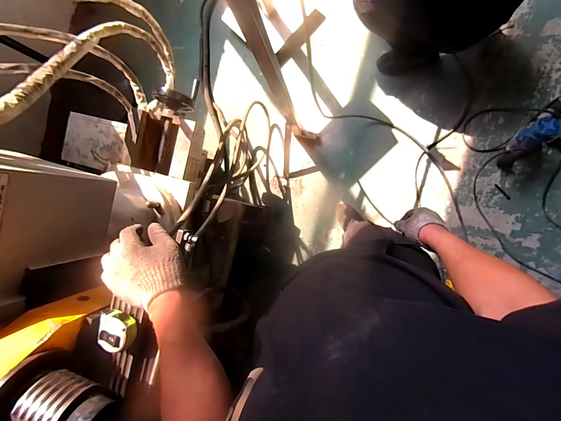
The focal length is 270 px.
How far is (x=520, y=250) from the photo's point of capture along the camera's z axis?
1263 mm

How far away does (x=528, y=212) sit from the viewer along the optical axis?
1.257 metres

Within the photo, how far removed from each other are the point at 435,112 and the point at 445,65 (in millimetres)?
219

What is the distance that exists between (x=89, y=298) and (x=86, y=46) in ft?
2.688

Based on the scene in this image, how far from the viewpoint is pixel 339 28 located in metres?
1.423

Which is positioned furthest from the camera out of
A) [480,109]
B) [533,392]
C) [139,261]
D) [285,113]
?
[480,109]

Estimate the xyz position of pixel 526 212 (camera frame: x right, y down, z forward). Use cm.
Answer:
(116.1, 1.1, 125.7)

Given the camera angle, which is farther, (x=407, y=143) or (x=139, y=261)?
(x=407, y=143)

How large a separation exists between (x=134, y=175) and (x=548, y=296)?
3.304 ft

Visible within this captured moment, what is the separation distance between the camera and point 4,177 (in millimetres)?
431

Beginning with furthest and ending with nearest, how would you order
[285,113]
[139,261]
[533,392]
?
[285,113]
[139,261]
[533,392]

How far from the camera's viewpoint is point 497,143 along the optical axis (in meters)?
1.266

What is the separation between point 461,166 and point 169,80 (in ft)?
4.659

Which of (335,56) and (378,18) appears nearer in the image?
(378,18)

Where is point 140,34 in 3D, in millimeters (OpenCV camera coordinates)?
(-542, -680, 1045)

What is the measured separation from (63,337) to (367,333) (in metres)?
0.483

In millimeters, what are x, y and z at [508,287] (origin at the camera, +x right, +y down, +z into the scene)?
(313, 105, 365)

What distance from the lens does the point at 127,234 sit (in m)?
0.442

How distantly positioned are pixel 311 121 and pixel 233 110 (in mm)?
443

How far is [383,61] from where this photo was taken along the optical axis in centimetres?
135.4

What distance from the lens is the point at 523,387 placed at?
0.235 meters

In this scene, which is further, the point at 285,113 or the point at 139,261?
the point at 285,113

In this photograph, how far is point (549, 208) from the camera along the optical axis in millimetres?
1239
